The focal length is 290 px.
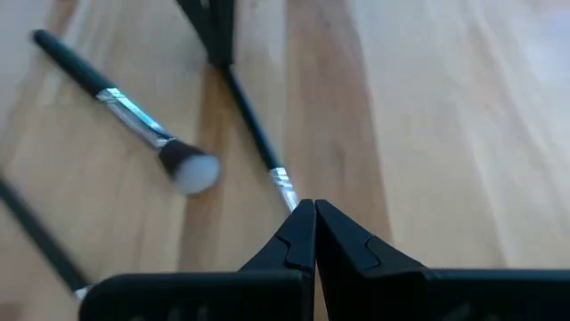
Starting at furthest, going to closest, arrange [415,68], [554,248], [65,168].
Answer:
[415,68] > [65,168] > [554,248]

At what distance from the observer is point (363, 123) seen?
5.61 inches

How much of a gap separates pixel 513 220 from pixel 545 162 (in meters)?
0.035

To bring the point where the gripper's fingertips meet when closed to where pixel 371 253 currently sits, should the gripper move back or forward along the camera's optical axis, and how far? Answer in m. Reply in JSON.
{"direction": "back", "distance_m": 0.043}

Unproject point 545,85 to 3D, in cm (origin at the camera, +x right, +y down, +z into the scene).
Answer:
(13.4, -4.0, 15.0)

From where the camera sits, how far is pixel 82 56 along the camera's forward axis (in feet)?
0.546

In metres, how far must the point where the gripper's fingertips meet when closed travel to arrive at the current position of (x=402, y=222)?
0.039

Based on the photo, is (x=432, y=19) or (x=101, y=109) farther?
(x=432, y=19)

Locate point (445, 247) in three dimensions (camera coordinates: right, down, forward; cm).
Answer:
(6.3, 3.5, 11.6)

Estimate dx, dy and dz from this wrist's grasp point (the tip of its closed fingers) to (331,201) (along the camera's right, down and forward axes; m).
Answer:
(0.007, -0.001, 0.017)

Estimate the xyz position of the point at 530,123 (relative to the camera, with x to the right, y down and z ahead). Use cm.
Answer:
(11.8, -1.8, 14.0)

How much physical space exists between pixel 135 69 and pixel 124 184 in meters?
0.070

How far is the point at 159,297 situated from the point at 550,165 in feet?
0.544

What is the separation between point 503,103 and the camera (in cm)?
14.6

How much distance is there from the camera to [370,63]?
6.26 inches

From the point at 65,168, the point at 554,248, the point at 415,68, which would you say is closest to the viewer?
the point at 554,248

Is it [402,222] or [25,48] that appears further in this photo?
[25,48]

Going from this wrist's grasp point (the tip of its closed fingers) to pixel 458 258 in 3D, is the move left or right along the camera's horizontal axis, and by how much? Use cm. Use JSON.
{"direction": "right", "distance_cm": 5.6}

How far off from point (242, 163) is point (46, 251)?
3.45 inches

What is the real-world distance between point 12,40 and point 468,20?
27.5 centimetres

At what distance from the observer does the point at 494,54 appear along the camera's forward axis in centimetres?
16.0

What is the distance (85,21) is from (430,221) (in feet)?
0.741

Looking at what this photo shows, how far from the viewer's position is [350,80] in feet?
0.507

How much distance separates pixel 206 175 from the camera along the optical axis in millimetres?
125

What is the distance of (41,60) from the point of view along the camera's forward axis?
166 mm

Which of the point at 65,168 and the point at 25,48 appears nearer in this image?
the point at 65,168

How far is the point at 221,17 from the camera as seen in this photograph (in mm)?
143
